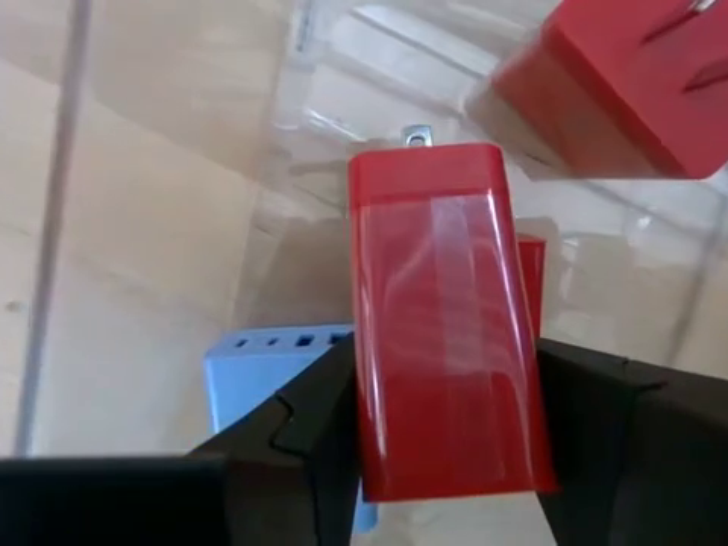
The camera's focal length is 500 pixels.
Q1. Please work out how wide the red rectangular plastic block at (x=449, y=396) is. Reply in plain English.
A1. Probably around 2.8 cm.

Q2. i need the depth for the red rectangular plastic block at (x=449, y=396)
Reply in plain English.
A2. About 7.8 cm.

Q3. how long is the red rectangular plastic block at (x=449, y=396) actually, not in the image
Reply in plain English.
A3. It measures roughly 5.6 cm.

